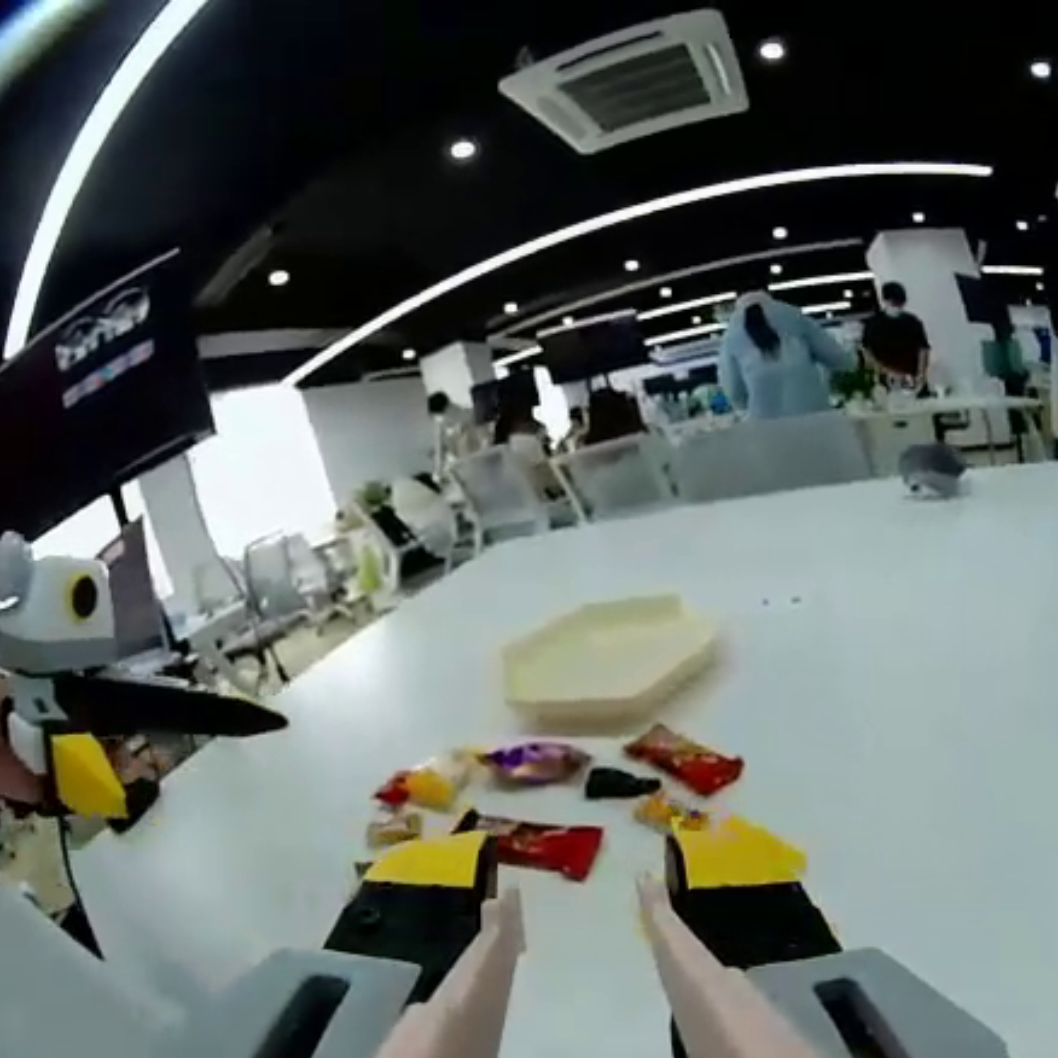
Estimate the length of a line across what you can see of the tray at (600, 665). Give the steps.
Physical size ≈ 19.4 cm
Opposite edges: (506, 681), (714, 652)
Size in the image = sqrt((714 - 506)^2 + (681 - 652)^2) = 210 px
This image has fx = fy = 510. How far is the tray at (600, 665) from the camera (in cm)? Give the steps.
Depth = focal length * physical size / size in the image = 510 * 19.4 / 210 = 47.1 cm
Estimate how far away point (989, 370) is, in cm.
244.6
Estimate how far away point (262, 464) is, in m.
4.44
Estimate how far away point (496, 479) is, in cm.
240.0
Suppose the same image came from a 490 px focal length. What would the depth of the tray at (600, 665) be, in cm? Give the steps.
Depth = focal length * physical size / size in the image = 490 * 19.4 / 210 = 45.3 cm
